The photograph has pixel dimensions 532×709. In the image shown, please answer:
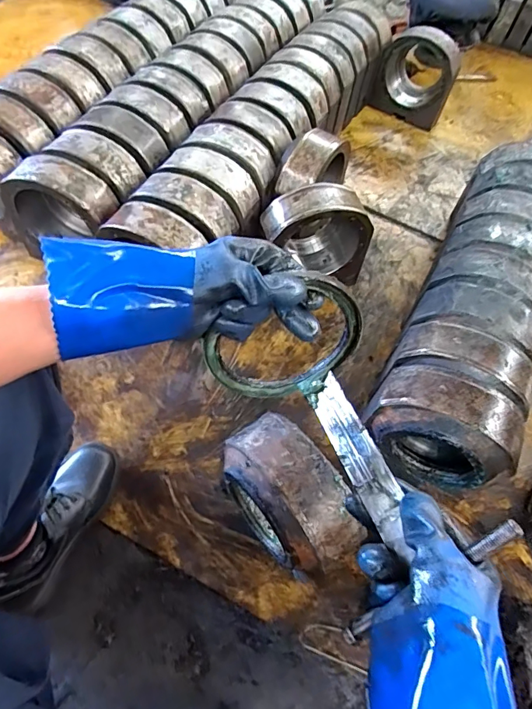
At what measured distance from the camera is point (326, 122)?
1125 mm

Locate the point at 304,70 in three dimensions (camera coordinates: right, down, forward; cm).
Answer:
(9.5, -70.9, 110.3)

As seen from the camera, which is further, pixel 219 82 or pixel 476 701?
pixel 219 82

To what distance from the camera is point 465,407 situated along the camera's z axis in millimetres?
638

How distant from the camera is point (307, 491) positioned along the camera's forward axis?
56.1cm

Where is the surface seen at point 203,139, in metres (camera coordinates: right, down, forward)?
(-0.131, -0.451, 0.923)

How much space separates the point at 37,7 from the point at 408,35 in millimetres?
1271

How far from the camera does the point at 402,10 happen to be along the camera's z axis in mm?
1771

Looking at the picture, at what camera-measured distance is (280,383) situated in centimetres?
49.2

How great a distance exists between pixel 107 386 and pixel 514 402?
723 mm

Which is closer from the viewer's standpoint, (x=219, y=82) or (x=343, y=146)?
(x=343, y=146)

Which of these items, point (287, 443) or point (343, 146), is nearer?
point (287, 443)

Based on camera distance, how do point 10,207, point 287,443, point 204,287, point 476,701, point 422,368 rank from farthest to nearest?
point 10,207 → point 422,368 → point 287,443 → point 204,287 → point 476,701

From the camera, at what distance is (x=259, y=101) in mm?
1014

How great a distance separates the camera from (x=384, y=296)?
1039 mm

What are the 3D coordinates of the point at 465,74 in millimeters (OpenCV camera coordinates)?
(712, -1002, 1579)

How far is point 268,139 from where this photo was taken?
98.6cm

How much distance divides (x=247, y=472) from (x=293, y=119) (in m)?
0.829

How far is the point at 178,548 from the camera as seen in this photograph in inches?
28.94

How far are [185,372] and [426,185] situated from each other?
886 millimetres

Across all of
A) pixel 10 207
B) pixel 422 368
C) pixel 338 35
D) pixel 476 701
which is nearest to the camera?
pixel 476 701

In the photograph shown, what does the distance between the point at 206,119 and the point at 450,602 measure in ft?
3.358

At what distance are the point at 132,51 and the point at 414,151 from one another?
0.838 meters
